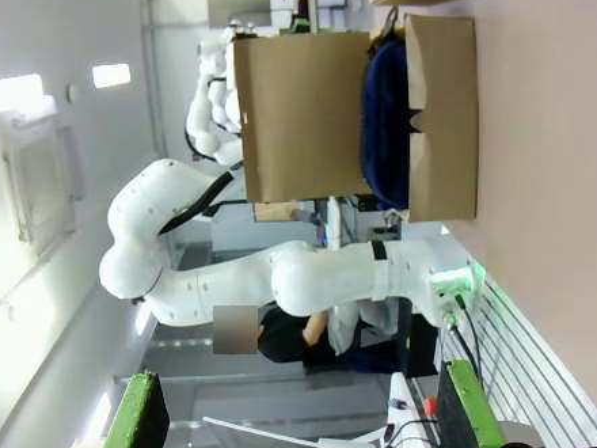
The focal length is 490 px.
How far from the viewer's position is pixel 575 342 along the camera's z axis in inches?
14.16

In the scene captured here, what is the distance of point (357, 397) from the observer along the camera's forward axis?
174.32 inches

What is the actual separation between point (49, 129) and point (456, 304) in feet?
8.953

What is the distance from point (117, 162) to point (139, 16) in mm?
1711

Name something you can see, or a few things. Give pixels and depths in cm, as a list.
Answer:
- pencil case (384,122): 58.6 cm
- box (438,122): 54.1 cm

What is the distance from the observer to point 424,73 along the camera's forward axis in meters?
0.525

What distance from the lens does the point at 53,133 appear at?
9.295ft

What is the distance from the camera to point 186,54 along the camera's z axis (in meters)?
4.797

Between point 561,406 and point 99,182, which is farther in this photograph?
point 99,182

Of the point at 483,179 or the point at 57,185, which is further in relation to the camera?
the point at 57,185

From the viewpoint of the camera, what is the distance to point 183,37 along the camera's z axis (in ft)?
15.623

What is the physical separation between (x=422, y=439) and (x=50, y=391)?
239.9 cm

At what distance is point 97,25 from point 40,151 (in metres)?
1.446

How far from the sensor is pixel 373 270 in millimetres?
920

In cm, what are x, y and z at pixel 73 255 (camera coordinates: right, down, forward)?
(-148.9, 20.0, 304.1)

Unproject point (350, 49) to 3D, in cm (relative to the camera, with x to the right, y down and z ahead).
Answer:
(8.2, -26.8, 72.5)

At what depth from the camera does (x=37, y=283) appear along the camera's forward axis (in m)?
2.539

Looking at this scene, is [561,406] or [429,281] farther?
[429,281]
